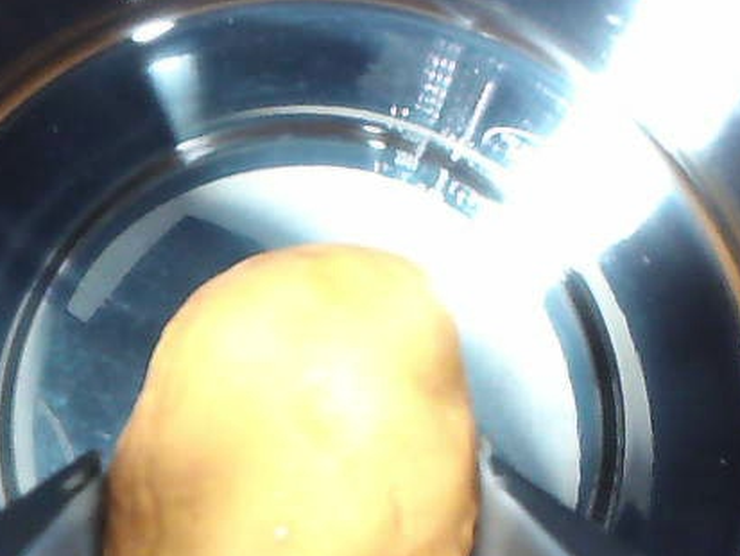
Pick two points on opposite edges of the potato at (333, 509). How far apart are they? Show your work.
Real span ≈ 5.6 cm
Edges: (108, 478), (474, 529)
Span in the image = √((474 - 108)² + (529 - 478)²) = 370 px
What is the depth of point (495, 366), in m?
0.178
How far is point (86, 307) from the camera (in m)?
0.178
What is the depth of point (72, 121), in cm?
16.2
